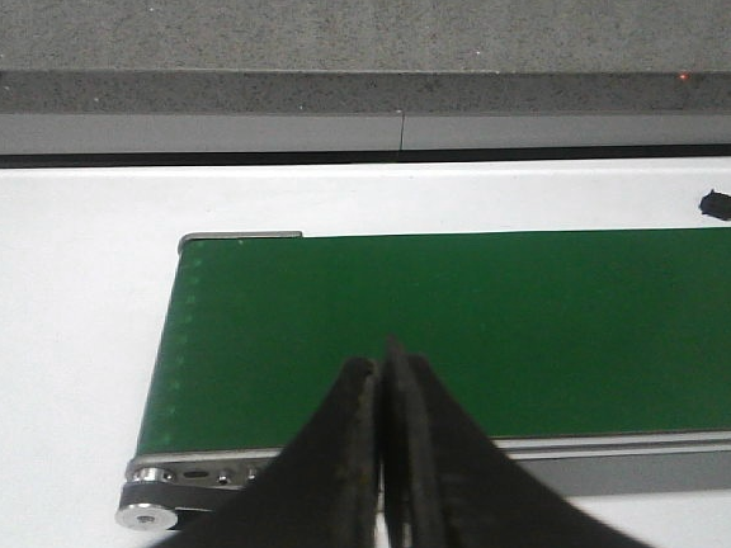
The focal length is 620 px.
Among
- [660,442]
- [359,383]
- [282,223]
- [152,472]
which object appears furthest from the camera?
[282,223]

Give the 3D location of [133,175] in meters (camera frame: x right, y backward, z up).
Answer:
(-0.207, -0.561, 0.088)

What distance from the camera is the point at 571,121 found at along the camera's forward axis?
1.870 feet

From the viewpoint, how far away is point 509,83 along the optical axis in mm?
520

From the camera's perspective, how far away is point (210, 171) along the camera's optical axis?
0.568m

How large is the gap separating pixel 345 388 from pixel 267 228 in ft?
1.394

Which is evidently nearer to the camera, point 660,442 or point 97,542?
point 660,442

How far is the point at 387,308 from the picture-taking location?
373 millimetres

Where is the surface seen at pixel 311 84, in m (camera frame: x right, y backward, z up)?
(-0.045, -0.513, 0.157)

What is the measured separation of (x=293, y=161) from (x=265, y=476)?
1.764 feet

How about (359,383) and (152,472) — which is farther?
(152,472)

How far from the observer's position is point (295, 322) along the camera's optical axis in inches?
14.33

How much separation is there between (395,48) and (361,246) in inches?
8.70

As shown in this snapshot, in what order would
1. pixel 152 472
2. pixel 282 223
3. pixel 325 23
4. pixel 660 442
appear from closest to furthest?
pixel 152 472 < pixel 660 442 < pixel 282 223 < pixel 325 23

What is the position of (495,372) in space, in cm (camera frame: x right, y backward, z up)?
(7.1, -34.3, -5.4)

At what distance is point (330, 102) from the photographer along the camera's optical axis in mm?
528

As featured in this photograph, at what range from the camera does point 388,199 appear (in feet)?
1.796

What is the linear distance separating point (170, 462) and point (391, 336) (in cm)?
13.2

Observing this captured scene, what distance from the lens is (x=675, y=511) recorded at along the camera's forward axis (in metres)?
0.360

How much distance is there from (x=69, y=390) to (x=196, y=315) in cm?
11.2

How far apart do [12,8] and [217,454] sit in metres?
0.489

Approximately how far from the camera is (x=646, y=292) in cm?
38.5
